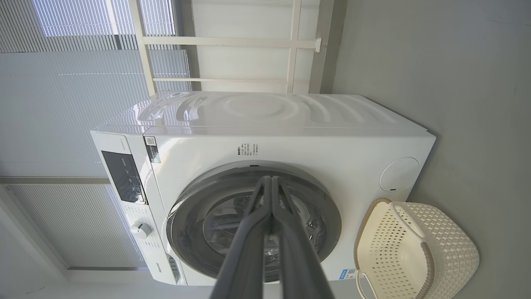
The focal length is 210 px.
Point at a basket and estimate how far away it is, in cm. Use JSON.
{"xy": [415, 251], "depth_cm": 56.8}
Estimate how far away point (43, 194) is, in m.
1.498
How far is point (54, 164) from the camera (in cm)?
139.4
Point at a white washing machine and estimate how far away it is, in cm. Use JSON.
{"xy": [191, 146], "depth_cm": 42.8}
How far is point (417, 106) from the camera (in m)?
0.552
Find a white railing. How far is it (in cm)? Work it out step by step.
Location: (293, 44)
Opposite edges: (138, 47), (320, 47)
Size in the image = 320 - 138 = 182 px
Actual size: about 91.9 cm
Distance from the camera = focal length * actual size / size in the image = 210 * 91.9 / 182 = 106.0 cm
